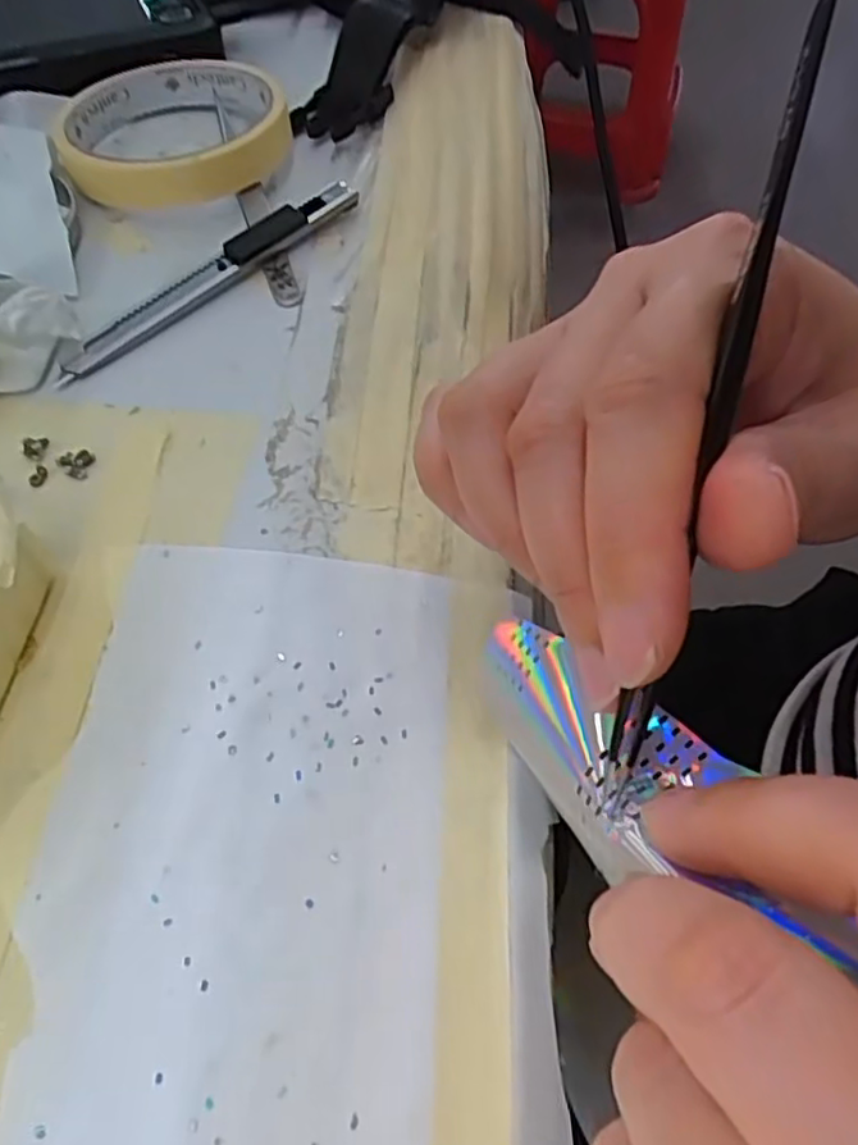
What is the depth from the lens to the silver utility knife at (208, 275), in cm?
27.4
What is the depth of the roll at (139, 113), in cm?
31.1
